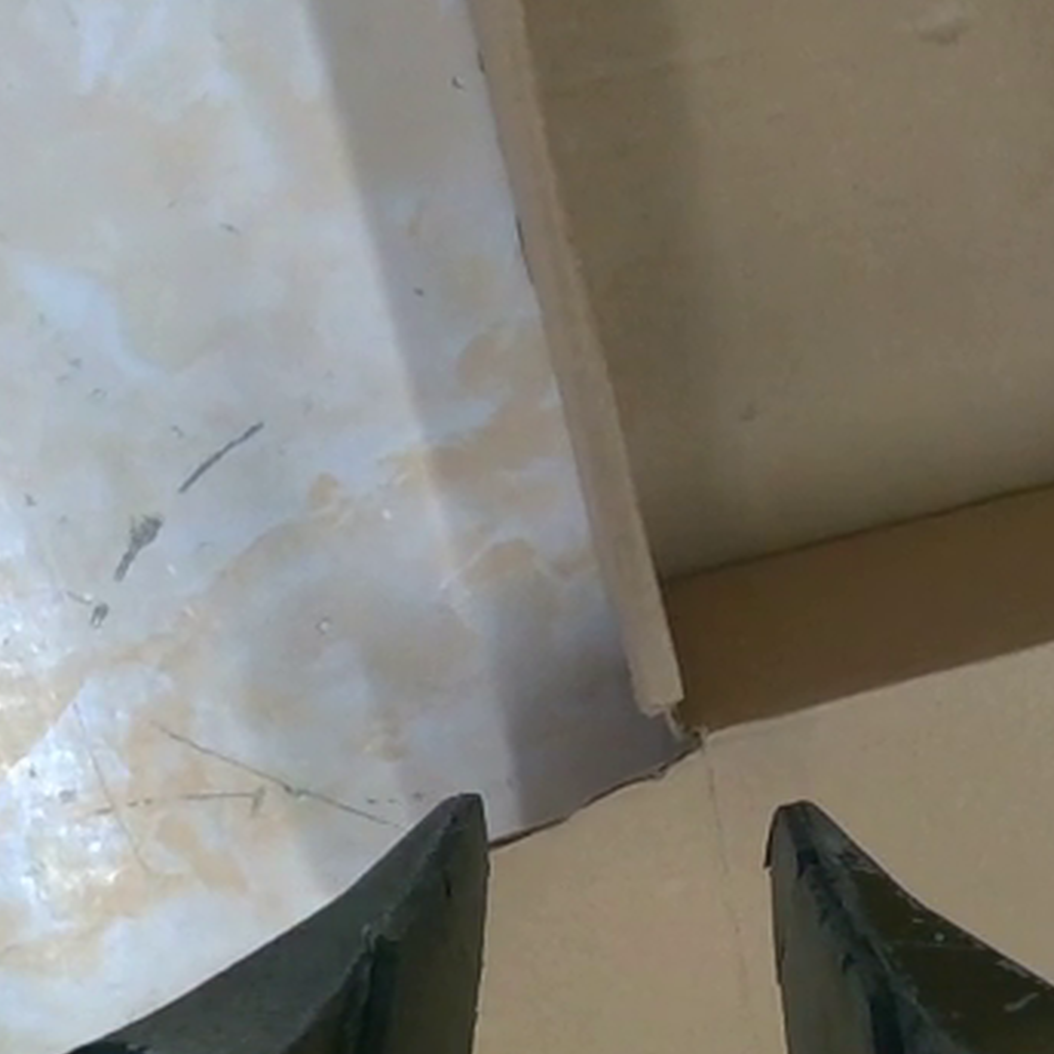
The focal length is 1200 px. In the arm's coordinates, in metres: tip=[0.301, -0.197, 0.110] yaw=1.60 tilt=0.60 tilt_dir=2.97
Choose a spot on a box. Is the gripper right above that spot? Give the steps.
Box: at (948, 261)
Spot straight below the gripper: (582, 644)
Error right in the image ≈ 0.070 m
Error up in the image ≈ 0.072 m
Image right, in the arm's axes = (cos(yaw), sin(yaw)) = (cos(1.60), sin(1.60)) = (-0.029, 1.000)
Image up, in the arm's axes = (-sin(yaw), cos(yaw)) = (-1.000, -0.029)
Move = error right · image right + error up · image up = 0.070 · (-0.029, 1.000) + 0.072 · (-1.000, -0.029) = (-0.074, 0.068) m
New position = tip + move = (0.301, -0.197) + (-0.074, 0.068) = (0.227, -0.129) m
Distance to move = √((-0.074)² + 0.068²) = 0.100 m
Lined up (within 0.02 m)? 0.100 ≥ 0.02, so no
